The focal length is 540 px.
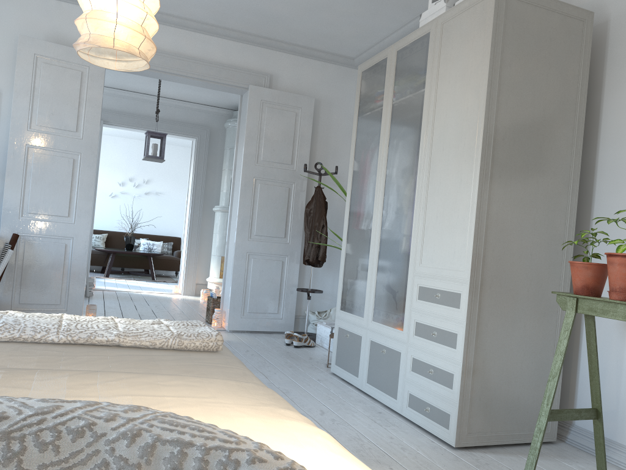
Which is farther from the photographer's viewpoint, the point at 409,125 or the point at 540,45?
the point at 409,125

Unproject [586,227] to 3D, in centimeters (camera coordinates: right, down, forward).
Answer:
(142, -9, 282)

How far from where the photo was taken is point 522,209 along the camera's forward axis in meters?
2.60

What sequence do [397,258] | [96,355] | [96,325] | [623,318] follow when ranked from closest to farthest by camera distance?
[96,355], [96,325], [623,318], [397,258]

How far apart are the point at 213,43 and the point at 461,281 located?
11.9ft

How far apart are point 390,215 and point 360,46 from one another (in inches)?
65.1

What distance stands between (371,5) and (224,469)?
4474mm

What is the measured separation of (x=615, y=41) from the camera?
275 cm

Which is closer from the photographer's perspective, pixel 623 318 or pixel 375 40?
pixel 623 318

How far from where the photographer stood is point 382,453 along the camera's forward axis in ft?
7.79

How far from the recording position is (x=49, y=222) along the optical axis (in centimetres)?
449

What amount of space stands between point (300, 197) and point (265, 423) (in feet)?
14.7

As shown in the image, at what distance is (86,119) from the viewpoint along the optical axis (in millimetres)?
4600

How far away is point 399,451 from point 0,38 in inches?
174

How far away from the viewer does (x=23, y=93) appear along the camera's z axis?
4.36m

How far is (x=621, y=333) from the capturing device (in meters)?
2.58

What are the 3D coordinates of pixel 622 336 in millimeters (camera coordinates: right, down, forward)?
(1469, 434, 2577)

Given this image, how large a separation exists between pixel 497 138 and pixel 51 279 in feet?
12.2

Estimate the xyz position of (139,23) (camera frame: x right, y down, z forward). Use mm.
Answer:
(-729, -927, 2271)

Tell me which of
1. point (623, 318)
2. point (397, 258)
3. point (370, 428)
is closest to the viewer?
point (623, 318)

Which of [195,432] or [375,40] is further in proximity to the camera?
[375,40]

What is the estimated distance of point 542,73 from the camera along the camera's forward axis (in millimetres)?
2625

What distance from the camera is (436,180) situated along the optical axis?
2820mm
